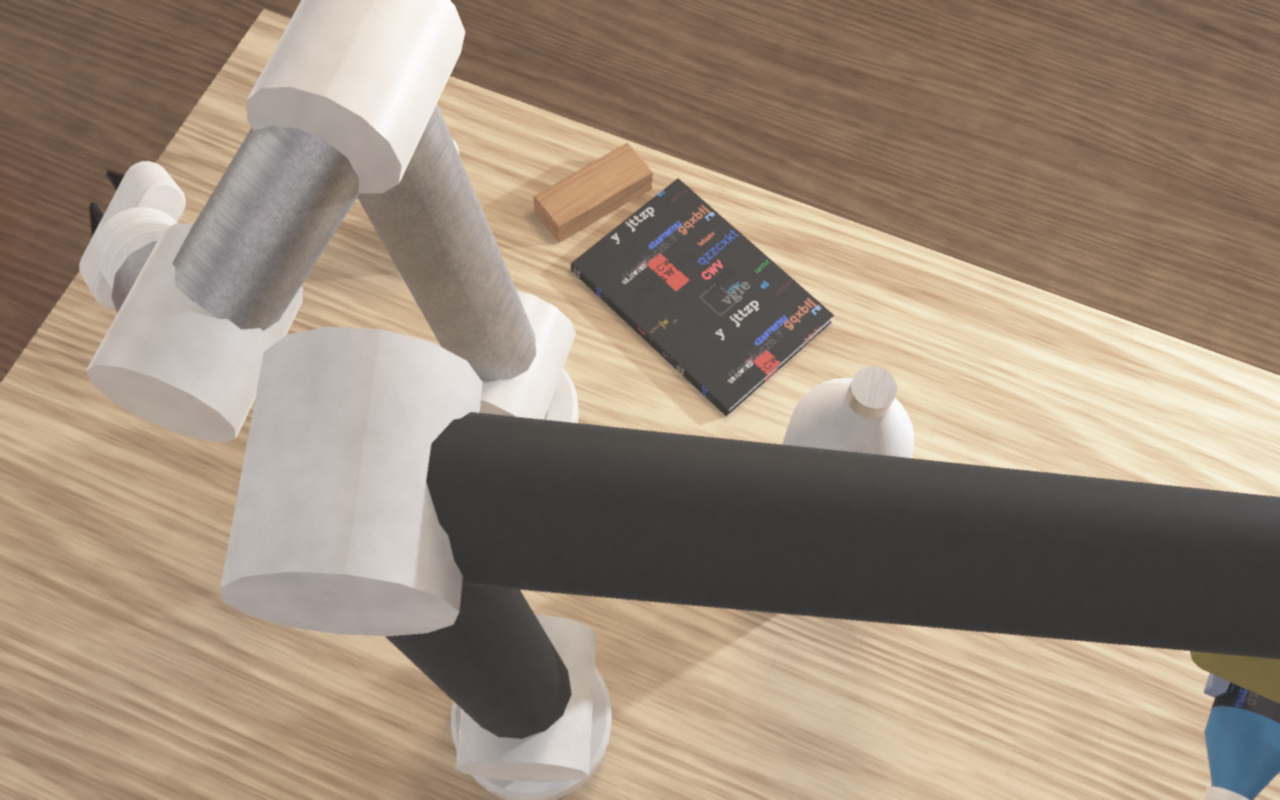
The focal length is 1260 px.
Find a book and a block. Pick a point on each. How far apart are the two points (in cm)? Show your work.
Book: at (702, 295), depth ~ 117.9 cm
Block: at (593, 192), depth ~ 120.3 cm
Difference across the image ~ 14.3 cm
Depth difference = 120.3 - 117.9 = 2.4 cm
Total distance = sqrt(difference across the image**2 + depth difference**2) = sqrt(14.3**2 + 2.4**2) = 14.5 cm
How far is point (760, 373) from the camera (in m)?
1.147
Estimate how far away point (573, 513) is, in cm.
51.3
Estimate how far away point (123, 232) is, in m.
0.836
